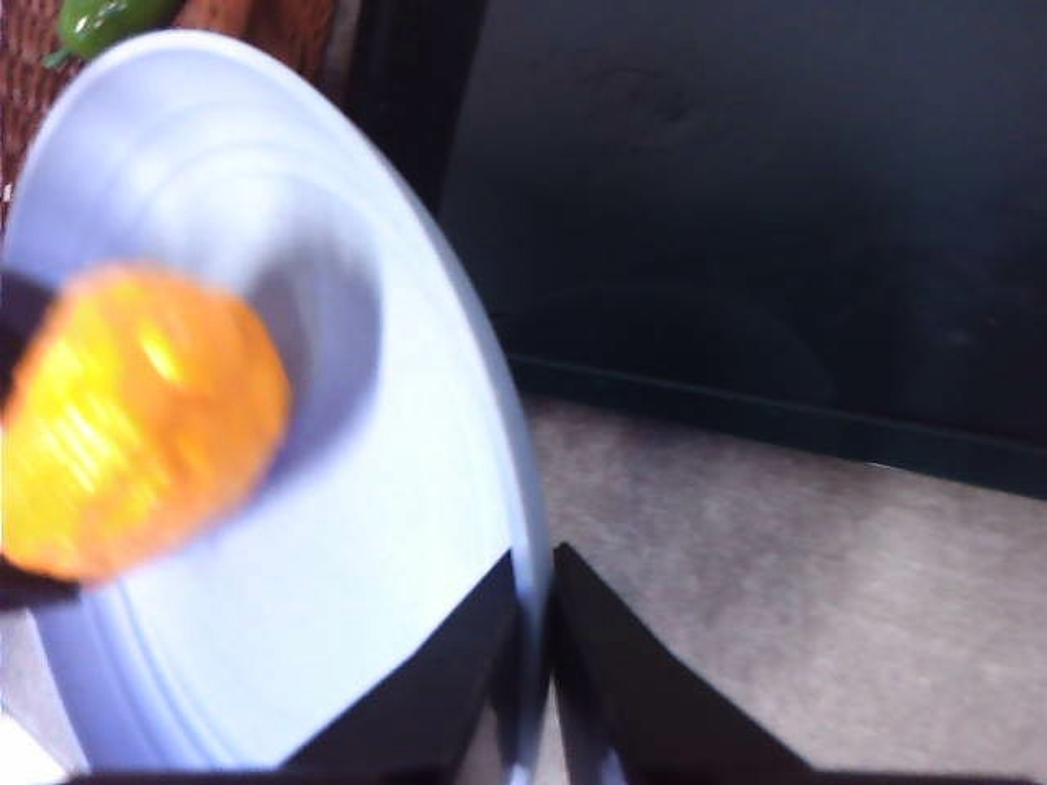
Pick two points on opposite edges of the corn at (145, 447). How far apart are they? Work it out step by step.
Actual size ≈ 6.8 cm
Endpoints: (145, 265), (145, 560)
Size in pixels = 560 - 265 = 295 px
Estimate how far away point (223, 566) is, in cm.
18.5
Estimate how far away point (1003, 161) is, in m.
0.16
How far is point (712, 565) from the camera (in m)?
0.19
